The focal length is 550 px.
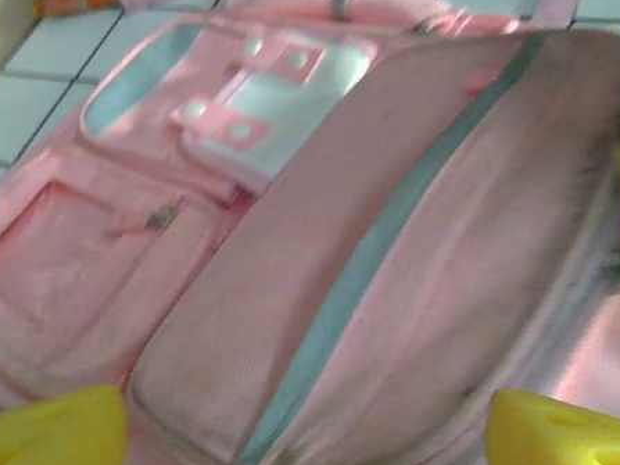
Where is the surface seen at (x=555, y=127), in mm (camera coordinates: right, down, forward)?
(78, -34, 175)

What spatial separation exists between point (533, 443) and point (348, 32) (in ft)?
0.919

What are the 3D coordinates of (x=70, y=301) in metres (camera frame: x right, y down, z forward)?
(-0.111, 0.032, 0.252)

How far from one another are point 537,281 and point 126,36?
0.470 m

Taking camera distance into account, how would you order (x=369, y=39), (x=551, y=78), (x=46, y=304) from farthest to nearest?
(x=369, y=39)
(x=46, y=304)
(x=551, y=78)

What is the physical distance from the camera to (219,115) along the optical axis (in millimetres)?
294

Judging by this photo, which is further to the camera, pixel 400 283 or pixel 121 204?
pixel 121 204

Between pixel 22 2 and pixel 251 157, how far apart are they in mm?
459

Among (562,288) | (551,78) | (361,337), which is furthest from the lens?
(551,78)

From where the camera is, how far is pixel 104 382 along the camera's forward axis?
0.725 feet

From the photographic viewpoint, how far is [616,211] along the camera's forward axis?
0.490ft

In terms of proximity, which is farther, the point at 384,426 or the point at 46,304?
the point at 46,304

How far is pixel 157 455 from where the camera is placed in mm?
202

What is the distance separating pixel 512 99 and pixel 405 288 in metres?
0.079

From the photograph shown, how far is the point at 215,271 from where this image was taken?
22.3cm

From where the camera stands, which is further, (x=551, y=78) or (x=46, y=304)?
(x=46, y=304)

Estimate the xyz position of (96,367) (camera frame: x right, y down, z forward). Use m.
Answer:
(-0.089, 0.056, 0.227)

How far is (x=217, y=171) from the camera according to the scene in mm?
271

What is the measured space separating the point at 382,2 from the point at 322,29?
5.3 cm

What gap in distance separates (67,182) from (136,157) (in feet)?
0.139

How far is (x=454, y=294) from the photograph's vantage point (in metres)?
0.157

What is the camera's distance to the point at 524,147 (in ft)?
0.574

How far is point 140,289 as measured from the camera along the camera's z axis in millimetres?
242
